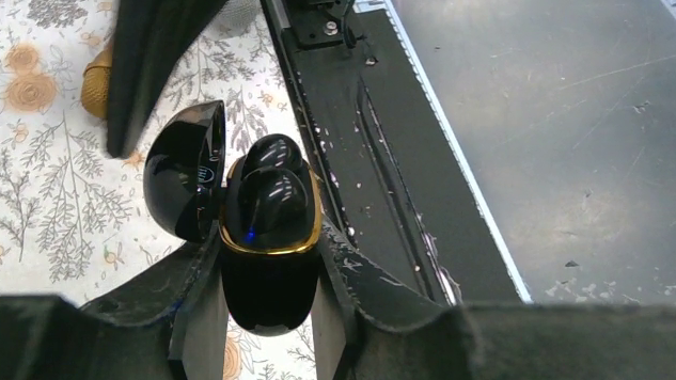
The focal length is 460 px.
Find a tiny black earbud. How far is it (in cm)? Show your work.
Location: (276, 152)
Opposite edges: (246, 156), (300, 152)
Span in pixels = √((300 − 246)² + (156 − 152)²) = 54 px
Actual span ≈ 1.4 cm
Distance = focal length × actual span / span in pixels = 460 × 1.4 / 54 = 11.9 cm
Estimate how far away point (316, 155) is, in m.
0.420
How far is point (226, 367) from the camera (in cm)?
33.5
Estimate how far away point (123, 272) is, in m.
0.359
